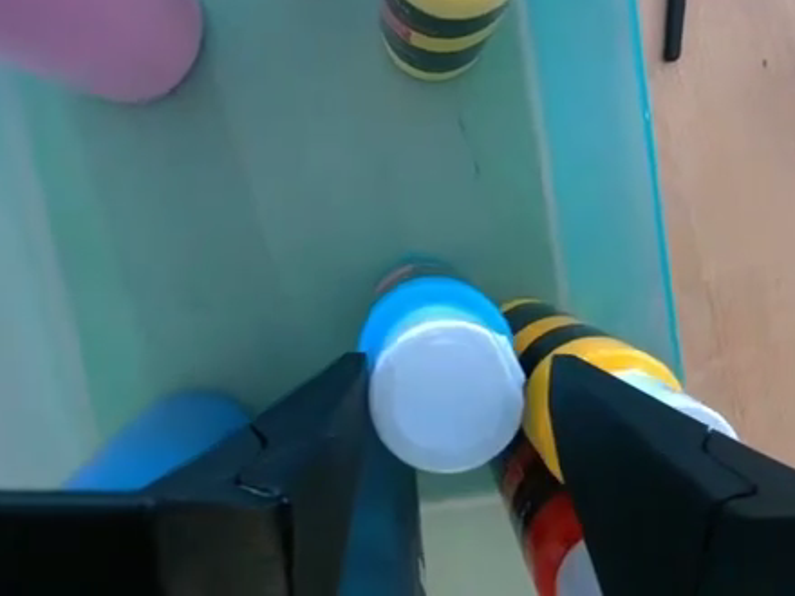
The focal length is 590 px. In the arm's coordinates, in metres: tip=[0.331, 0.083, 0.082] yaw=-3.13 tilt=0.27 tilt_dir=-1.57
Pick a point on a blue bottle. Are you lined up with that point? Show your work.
Blue bottle: pixel (441, 385)
Going straight down, the gripper lands at: (457, 378)
Error right in the picture ≈ -0.003 m
Error up in the picture ≈ 0.002 m
Picture right, in the arm's axes = (cos(yaw), sin(yaw)) = (cos(-3.13), sin(-3.13)) = (-1.000, -0.012)
Picture up, in the arm's axes = (-sin(yaw), cos(yaw)) = (0.012, -1.000)
Move = error right × picture right + error up × picture up = -0.003 × (-1.000, -0.012) + 0.002 × (0.012, -1.000) = (0.003, -0.002) m
New position = tip + move = (0.331, 0.083) + (0.003, -0.002) = (0.334, 0.081) m
Distance to move = √(0.003² + (-0.002)²) = 0.004 m
Lined up (within 0.02 m)? 0.004 < 0.02, so yes
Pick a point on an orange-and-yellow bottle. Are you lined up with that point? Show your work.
Orange-and-yellow bottle: pixel (561, 338)
Going straight down, the gripper lands at: (457, 378)
Error right in the picture ≈ 0.027 m
Error up in the picture ≈ 0.003 m
Picture right, in the arm's axes = (cos(yaw), sin(yaw)) = (cos(-3.13), sin(-3.13)) = (-1.000, -0.012)
Picture up, in the arm's axes = (-sin(yaw), cos(yaw)) = (0.012, -1.000)
Move = error right × picture right + error up × picture up = 0.027 × (-1.000, -0.012) + 0.003 × (0.012, -1.000) = (-0.027, -0.003) m
New position = tip + move = (0.331, 0.083) + (-0.027, -0.003) = (0.304, 0.080) m
Distance to move = √((-0.027)² + (-0.003)²) = 0.027 m
Lined up (within 0.02 m)? 0.027 ≥ 0.02, so no
